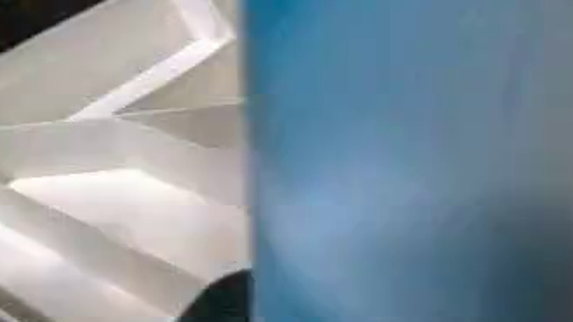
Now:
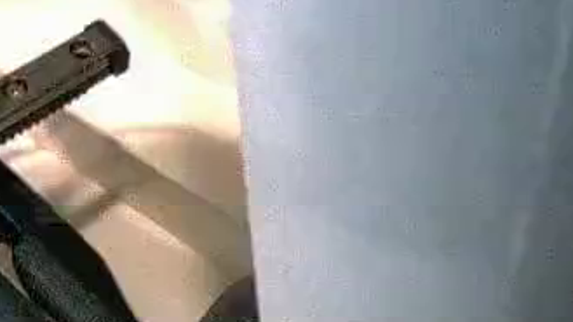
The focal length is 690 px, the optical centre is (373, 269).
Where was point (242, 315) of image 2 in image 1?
on the gripper
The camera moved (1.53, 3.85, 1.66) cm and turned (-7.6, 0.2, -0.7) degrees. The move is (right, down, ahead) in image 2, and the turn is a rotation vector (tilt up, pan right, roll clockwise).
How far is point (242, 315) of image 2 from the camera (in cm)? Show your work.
In image 1: it moves with the camera, so can't triangulate
Depth ≈ 8.4 cm
